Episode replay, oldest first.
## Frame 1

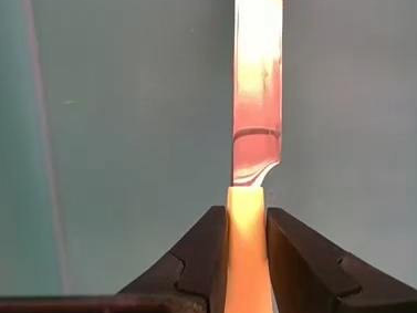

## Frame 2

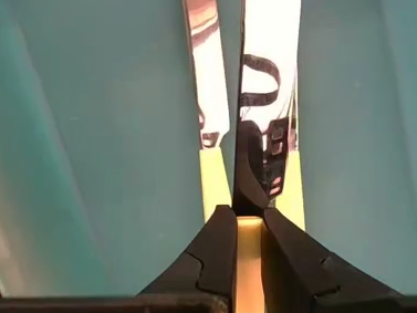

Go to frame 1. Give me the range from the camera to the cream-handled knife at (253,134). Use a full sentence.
From the look of it, the cream-handled knife at (253,134) is 10.4 cm from the camera.
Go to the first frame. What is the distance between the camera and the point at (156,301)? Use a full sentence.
The range from the camera to the point at (156,301) is 3.5 cm.
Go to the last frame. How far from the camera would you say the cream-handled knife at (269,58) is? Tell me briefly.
The cream-handled knife at (269,58) sits 10.0 cm from the camera.
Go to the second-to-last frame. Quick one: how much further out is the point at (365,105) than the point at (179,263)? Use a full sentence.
The difference in camera distance, the point at (365,105) minus the point at (179,263), is 6.2 cm.
